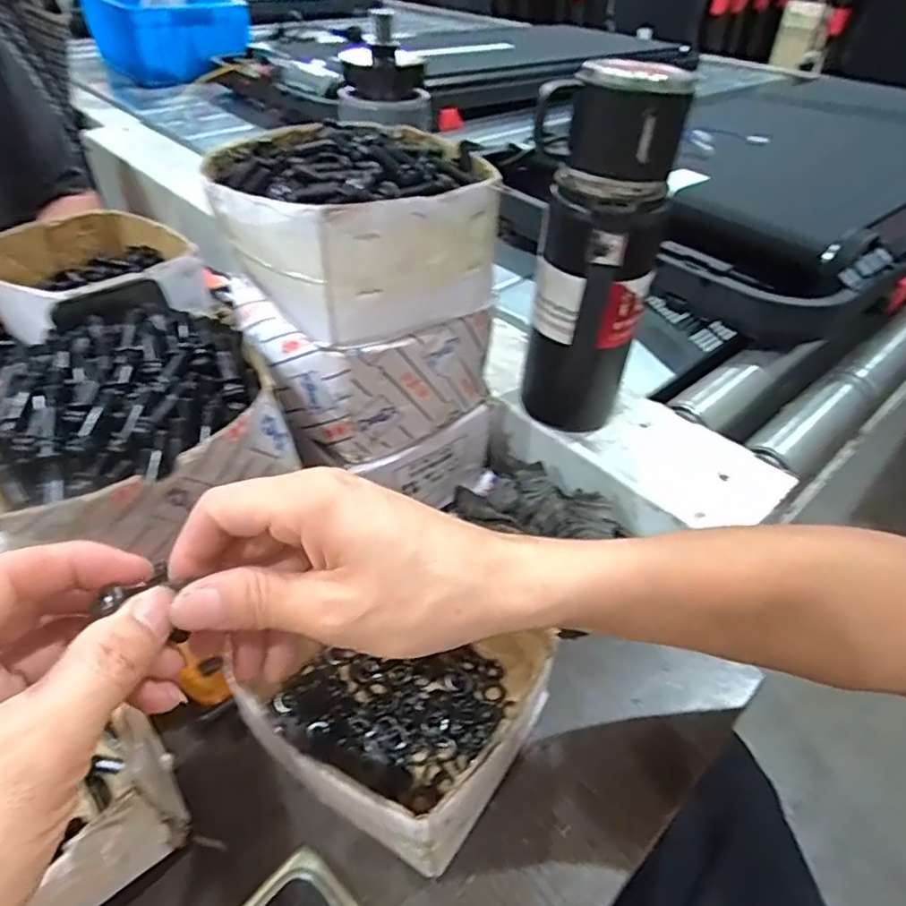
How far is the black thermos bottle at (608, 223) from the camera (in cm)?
40.8
